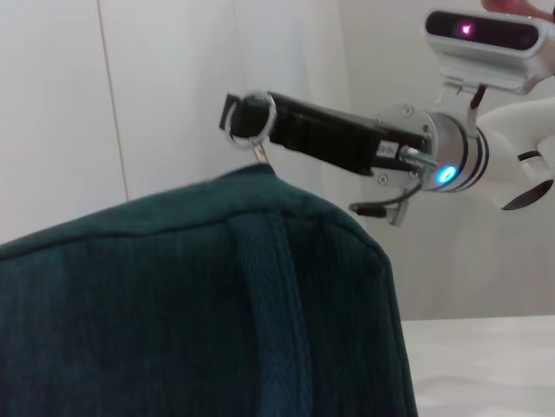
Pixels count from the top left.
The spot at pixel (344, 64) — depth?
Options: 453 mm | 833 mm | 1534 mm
1534 mm
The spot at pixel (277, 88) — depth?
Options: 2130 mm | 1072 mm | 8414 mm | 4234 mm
1072 mm
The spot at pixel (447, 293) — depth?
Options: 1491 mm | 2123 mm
1491 mm
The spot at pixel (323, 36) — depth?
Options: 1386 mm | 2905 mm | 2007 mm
1386 mm
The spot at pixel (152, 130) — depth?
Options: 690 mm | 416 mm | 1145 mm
690 mm
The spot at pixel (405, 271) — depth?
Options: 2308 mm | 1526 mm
1526 mm
